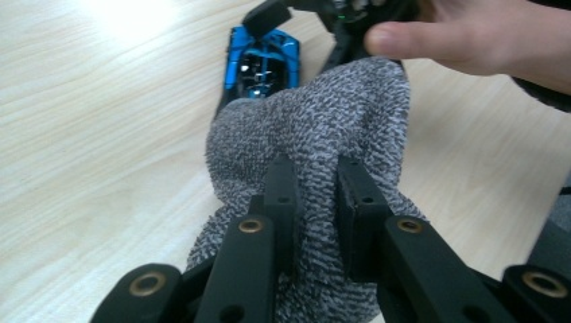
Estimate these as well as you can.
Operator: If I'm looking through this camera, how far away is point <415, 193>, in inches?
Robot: 10.2 inches
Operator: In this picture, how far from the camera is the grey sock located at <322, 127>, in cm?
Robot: 9.4 centimetres
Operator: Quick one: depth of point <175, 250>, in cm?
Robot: 19.7 centimetres
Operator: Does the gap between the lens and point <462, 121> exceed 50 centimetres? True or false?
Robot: false
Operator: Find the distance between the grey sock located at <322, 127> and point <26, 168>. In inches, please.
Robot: 8.5 inches
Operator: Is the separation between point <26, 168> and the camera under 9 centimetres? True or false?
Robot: false
